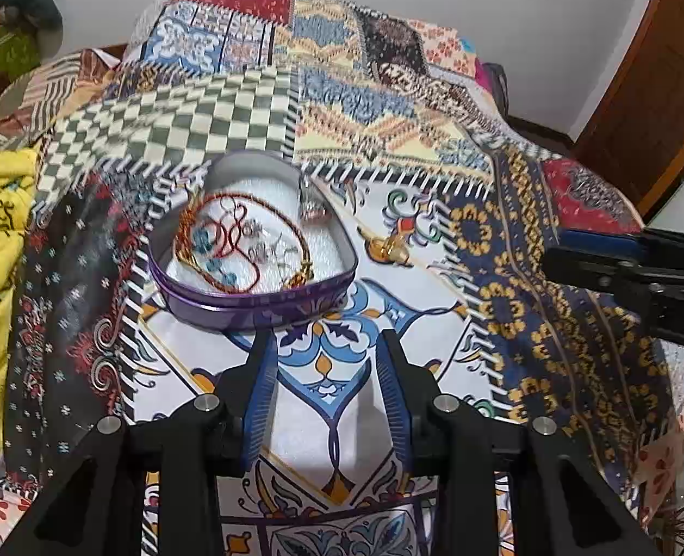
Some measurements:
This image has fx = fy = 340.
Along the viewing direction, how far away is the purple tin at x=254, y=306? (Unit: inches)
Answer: 5.8 inches
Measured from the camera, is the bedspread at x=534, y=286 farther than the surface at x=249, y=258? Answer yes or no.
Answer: Yes
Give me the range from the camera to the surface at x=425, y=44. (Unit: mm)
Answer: 582 millimeters
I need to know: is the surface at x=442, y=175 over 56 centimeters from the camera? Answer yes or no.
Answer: No
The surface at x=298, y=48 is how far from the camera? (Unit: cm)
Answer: 47.1 centimeters
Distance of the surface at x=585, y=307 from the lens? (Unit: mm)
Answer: 227 millimeters
